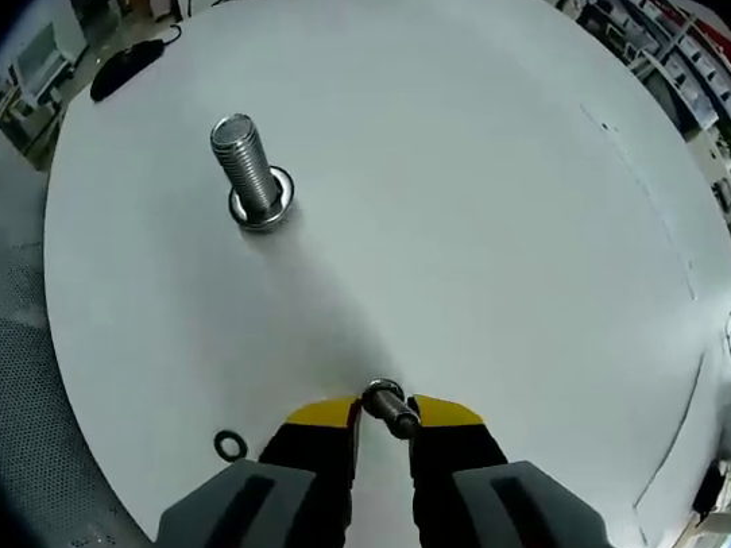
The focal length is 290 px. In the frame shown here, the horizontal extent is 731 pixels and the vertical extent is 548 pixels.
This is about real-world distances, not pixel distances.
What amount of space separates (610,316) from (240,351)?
24.9 cm

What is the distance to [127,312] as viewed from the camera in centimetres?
12.9

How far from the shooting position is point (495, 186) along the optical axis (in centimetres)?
17.1

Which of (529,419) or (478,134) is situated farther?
(478,134)

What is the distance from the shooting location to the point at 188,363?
0.415ft

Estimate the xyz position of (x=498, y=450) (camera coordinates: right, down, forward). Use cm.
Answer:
(3.9, 5.2, 6.6)

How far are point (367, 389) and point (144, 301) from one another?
138 millimetres

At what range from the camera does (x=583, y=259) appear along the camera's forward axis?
0.164 meters

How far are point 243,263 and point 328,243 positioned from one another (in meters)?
0.048

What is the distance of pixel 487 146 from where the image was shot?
0.594 ft

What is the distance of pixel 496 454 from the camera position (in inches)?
2.52

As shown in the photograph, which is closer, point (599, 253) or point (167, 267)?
point (167, 267)

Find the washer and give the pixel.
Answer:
(385, 401)

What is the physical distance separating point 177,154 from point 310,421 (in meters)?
0.195

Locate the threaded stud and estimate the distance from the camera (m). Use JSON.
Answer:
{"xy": [242, 177], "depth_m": 0.109}

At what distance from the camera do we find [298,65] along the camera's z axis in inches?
7.57

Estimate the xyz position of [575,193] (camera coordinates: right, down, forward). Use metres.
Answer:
(0.171, -0.066, 0.180)

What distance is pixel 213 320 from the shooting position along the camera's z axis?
0.134 meters

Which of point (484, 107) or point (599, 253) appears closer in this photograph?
point (599, 253)
